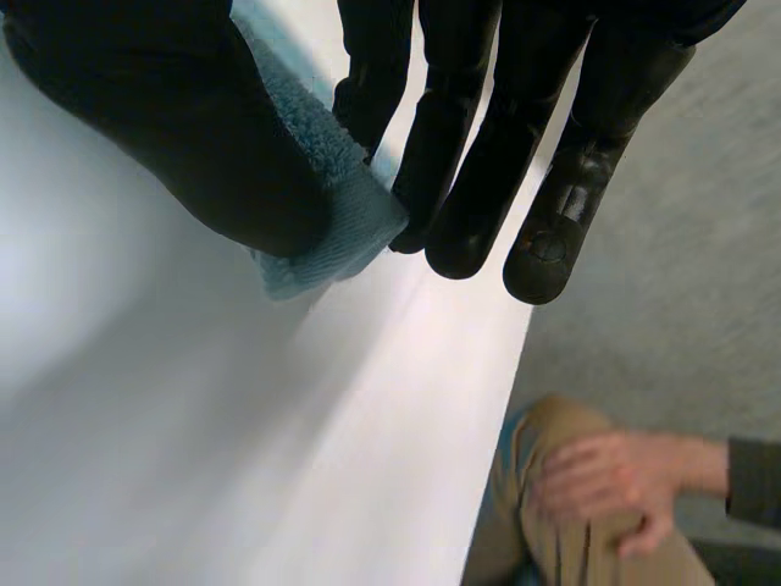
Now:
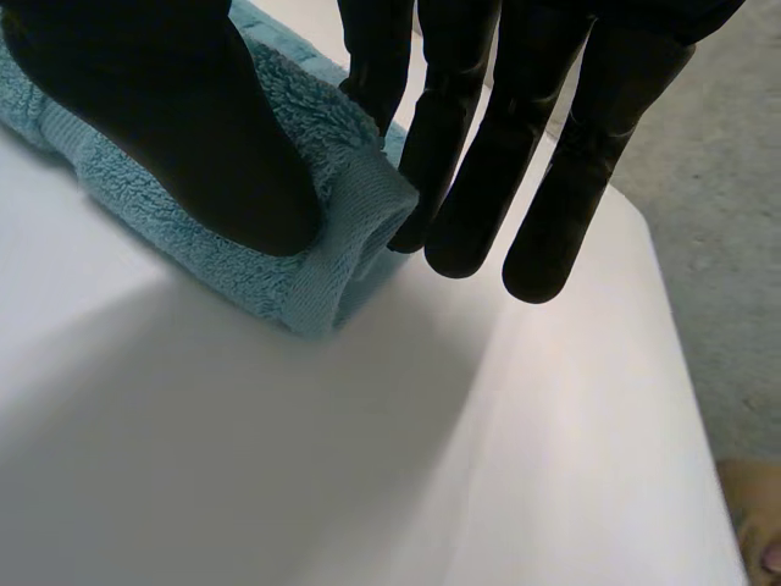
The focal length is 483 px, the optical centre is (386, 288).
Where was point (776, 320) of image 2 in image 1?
[638, 299]
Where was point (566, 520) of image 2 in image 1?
[394, 429]
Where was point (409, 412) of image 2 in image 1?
[321, 370]
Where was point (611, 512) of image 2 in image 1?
[423, 427]
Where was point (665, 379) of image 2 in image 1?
[498, 351]
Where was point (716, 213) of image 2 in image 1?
[615, 210]
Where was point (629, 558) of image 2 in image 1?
[423, 450]
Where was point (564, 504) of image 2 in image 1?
[395, 421]
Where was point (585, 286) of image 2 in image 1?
[466, 281]
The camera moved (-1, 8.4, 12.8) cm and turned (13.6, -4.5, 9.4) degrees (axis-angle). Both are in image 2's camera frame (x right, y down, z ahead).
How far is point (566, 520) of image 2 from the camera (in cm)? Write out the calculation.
Match in image 1: (394, 429)
Lens distortion: small
Without the rotation = (394, 429) rotated by (-13.6, 4.5, -9.4) degrees = (471, 559)
Shift in x = 471 - 566 = -95 px
Pixels from centre = 471 - 386 = 85 px
Depth = (focal length × move right - pixels from centre × move ahead) / shift = (483 × (-1) - 85 × 12.8) / (-95) = (-483 - 1088) / (-95) = -1571 / (-95) = 16.5 cm
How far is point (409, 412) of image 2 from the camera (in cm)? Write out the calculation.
Match in image 1: (321, 370)
Lens distortion: small
Without the rotation = (321, 370) rotated by (-13.6, 4.5, -9.4) degrees = (381, 501)
Shift in y = 501 - 412 = 89 px
Pixels from centre = 501 - 288 = 213 px
Depth = (focal length × move down - pixels from centre × move ahead) / shift = (483 × 8.4 - 213 × 12.8) / 89 = (4057.2 - 2726.4) / 89 = 1330.8 / 89 = 15.0 cm
